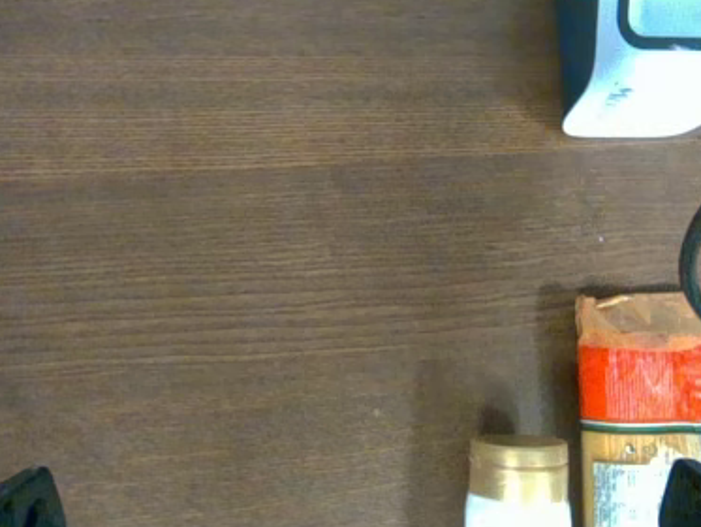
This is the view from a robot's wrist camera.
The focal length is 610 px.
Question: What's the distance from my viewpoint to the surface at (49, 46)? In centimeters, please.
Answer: 34.3 centimetres

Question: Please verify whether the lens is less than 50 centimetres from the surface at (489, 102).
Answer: yes

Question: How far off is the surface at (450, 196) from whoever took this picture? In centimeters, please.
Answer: 35.2 centimetres

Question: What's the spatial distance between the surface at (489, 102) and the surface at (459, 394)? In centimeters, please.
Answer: 17.2 centimetres

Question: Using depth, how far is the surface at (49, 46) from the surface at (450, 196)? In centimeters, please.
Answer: 23.8 centimetres

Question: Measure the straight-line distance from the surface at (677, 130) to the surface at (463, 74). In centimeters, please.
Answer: 13.3 centimetres

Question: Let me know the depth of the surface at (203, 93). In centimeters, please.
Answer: 34.8 centimetres

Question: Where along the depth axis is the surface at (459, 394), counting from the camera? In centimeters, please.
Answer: 33.3 centimetres

